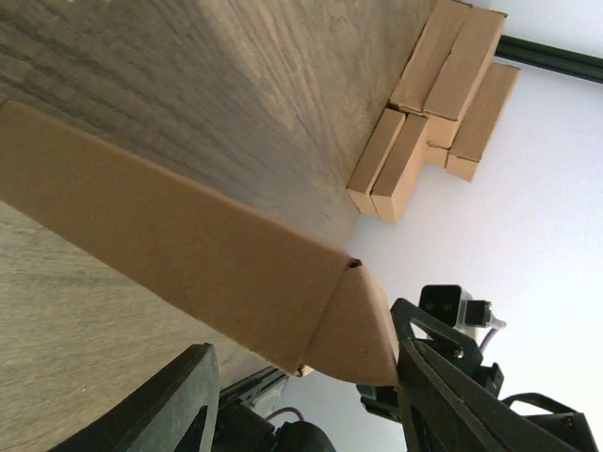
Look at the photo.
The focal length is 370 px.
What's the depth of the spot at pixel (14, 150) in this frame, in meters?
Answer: 0.121 meters
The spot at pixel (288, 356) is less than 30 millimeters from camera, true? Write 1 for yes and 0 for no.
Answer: 0
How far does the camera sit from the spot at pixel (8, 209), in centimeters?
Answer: 14.0 centimeters
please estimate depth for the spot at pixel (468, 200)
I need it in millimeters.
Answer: 715 millimeters
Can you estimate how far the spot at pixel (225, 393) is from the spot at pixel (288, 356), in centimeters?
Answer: 42.4 centimeters
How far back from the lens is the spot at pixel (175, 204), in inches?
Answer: 4.0 inches
